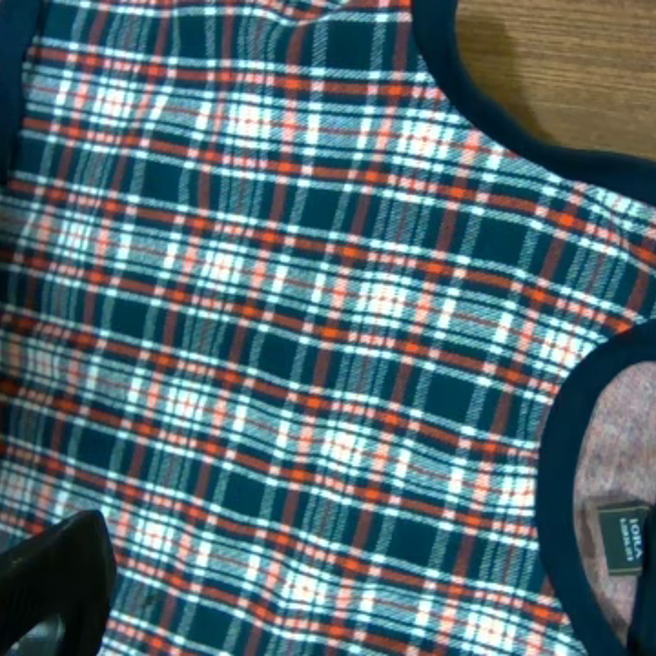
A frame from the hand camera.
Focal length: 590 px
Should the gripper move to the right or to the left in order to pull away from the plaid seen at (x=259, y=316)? right
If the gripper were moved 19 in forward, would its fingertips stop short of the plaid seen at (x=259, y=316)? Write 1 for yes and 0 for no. 0
